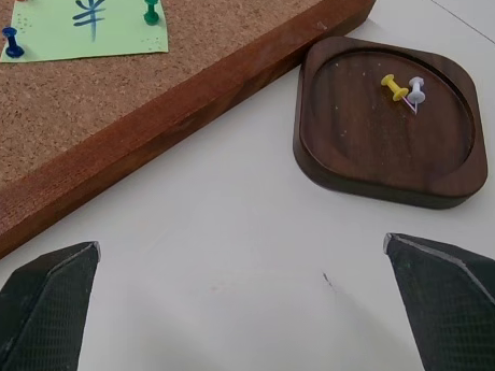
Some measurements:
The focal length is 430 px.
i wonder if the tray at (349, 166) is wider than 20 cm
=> no
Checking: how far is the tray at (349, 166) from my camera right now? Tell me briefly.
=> Depth: 18.8 cm.
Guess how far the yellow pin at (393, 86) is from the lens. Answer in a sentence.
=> It's about 20.6 cm away.
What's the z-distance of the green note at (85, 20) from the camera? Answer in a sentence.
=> I'd estimate 21.2 cm.
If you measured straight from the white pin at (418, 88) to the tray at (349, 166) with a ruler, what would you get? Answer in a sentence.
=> I get 6.0 cm.
